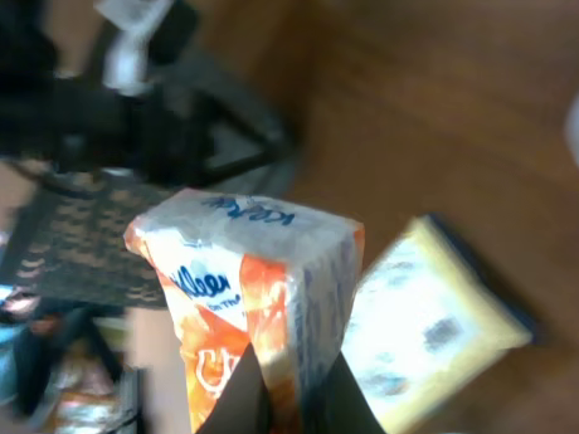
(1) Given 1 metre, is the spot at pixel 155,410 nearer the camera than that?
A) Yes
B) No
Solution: A
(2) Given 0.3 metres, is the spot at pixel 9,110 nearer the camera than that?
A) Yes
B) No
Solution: A
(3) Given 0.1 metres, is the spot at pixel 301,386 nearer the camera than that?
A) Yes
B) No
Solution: A
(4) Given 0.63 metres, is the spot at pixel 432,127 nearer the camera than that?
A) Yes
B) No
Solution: A
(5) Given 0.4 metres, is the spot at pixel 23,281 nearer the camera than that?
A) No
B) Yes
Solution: A
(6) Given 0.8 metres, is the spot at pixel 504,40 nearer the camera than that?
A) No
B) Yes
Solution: B
